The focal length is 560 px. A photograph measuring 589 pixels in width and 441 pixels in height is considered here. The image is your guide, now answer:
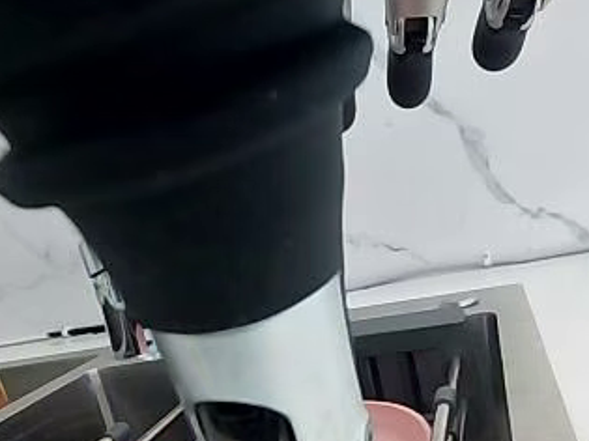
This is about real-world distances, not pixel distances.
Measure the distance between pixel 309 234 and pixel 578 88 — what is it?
18.42 inches

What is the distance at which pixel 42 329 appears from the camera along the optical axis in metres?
0.652

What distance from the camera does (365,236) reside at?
1.733 ft

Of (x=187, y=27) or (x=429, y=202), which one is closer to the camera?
(x=187, y=27)

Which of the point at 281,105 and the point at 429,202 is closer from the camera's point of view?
the point at 281,105

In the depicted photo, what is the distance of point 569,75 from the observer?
0.448 meters

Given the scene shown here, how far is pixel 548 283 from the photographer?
450 millimetres

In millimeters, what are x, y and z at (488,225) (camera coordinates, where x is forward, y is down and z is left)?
(500, 5, -175)

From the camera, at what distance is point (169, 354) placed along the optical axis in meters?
0.057

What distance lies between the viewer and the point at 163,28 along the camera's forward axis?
0.042 metres

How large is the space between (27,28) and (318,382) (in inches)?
1.58

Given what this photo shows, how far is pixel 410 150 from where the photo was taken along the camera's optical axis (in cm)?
49.3

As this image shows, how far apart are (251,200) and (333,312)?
17mm

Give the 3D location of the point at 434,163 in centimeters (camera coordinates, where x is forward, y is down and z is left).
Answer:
(49.3, -4.9, -12.3)

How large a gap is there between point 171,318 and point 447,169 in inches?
18.34

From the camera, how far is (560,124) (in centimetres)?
46.1

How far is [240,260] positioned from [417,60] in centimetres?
16.9

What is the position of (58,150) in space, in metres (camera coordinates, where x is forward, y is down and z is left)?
(0.046, -0.005, 0.018)

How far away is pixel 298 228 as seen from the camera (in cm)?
5.2

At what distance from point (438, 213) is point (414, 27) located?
341mm

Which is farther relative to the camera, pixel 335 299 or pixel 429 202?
pixel 429 202
